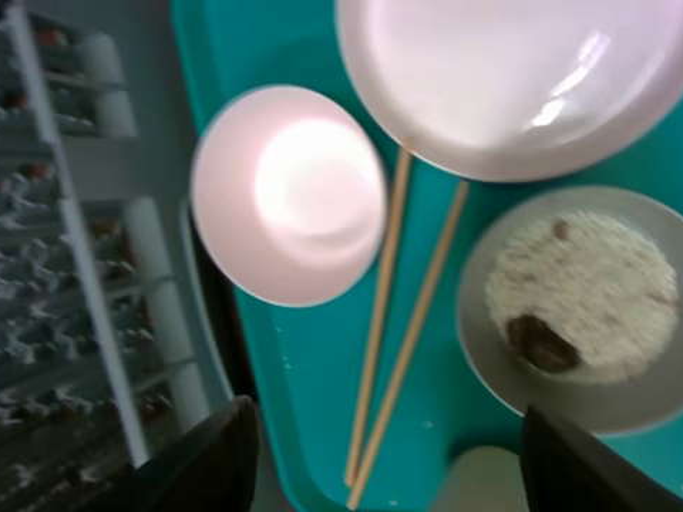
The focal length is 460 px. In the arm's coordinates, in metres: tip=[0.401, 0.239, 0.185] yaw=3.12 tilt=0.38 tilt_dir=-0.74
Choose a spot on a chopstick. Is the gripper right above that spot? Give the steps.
Chopstick: pixel (424, 300)
Where the gripper would land: (475, 266)
Error right in the picture ≈ -0.032 m
Error up in the picture ≈ -0.028 m
Picture right, in the arm's axes = (cos(yaw), sin(yaw)) = (cos(3.12), sin(3.12)) = (-1.000, 0.022)
Picture up, in the arm's axes = (-sin(yaw), cos(yaw)) = (-0.022, -1.000)
Move = error right · picture right + error up · picture up = -0.032 · (-1.000, 0.022) + (-0.028) · (-0.022, -1.000) = (0.033, 0.027) m
Goal = tip + move = (0.401, 0.239) + (0.033, 0.027) = (0.434, 0.266) m
Distance to move = √(0.033² + 0.027²) = 0.043 m
Lined up (within 0.02 m)? 0.043 ≥ 0.02, so no
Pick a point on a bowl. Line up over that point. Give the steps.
Bowl: pixel (623, 407)
Where the gripper would land: (475, 266)
Error right in the picture ≈ 0.077 m
Error up in the picture ≈ -0.064 m
Picture right, in the arm's axes = (cos(yaw), sin(yaw)) = (cos(3.12), sin(3.12)) = (-1.000, 0.022)
Picture up, in the arm's axes = (-sin(yaw), cos(yaw)) = (-0.022, -1.000)
Move = error right · picture right + error up · picture up = 0.077 · (-1.000, 0.022) + (-0.064) · (-0.022, -1.000) = (-0.076, 0.066) m
Goal = tip + move = (0.401, 0.239) + (-0.076, 0.066) = (0.325, 0.305) m
Distance to move = √((-0.076)² + 0.066²) = 0.101 m
Lined up already (within 0.02 m)? 0.101 ≥ 0.02, so no
